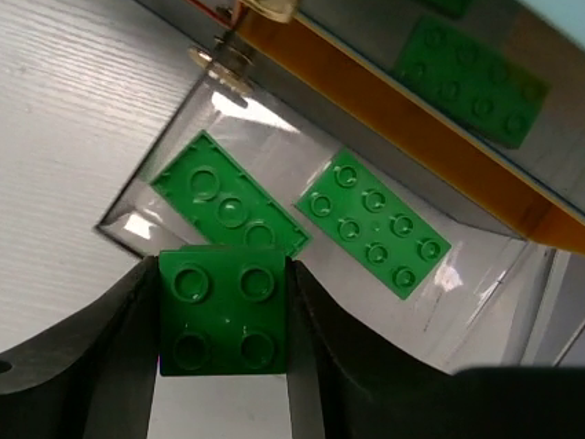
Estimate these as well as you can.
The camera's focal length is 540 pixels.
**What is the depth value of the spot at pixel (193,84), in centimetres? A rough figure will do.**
around 31 centimeters

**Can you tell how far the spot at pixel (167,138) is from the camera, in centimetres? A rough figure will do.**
around 31 centimeters

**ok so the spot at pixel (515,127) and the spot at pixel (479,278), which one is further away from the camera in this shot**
the spot at pixel (479,278)

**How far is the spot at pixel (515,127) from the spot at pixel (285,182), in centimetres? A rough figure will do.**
around 18 centimeters

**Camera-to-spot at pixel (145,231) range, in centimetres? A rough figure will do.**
around 31 centimeters

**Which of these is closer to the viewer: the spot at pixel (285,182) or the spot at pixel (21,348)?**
the spot at pixel (21,348)

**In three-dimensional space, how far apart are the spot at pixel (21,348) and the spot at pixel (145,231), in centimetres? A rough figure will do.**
around 23 centimeters

